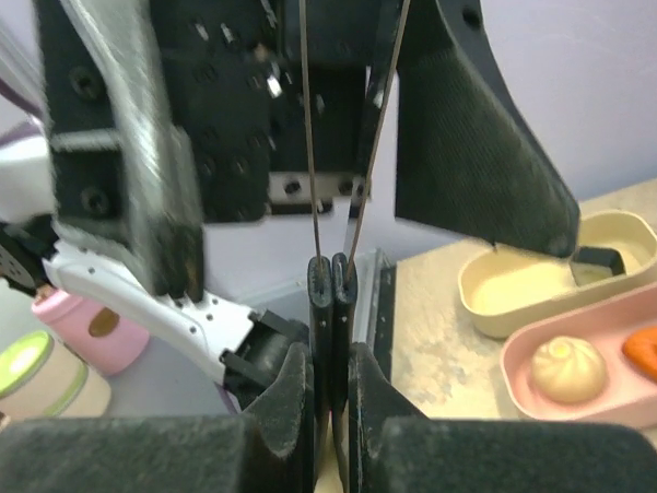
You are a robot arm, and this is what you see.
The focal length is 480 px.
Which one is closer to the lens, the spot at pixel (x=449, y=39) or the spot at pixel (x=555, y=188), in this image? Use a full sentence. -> Of the two, the spot at pixel (x=449, y=39) and the spot at pixel (x=555, y=188), the one nearest the camera is the spot at pixel (x=555, y=188).
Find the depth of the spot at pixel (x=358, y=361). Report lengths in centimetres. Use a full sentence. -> From where the picture was taken, the spot at pixel (x=358, y=361) is about 10.3 centimeters away.
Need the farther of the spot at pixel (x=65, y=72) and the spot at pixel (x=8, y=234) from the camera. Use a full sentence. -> As for the spot at pixel (x=65, y=72) and the spot at pixel (x=8, y=234), the farther away is the spot at pixel (x=8, y=234).
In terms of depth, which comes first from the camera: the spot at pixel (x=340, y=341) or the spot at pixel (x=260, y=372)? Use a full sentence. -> Of the two, the spot at pixel (x=340, y=341) and the spot at pixel (x=260, y=372), the one nearest the camera is the spot at pixel (x=340, y=341).
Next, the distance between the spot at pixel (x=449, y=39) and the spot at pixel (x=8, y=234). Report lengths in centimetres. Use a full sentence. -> The estimated distance from the spot at pixel (x=8, y=234) to the spot at pixel (x=449, y=39) is 43.0 centimeters.
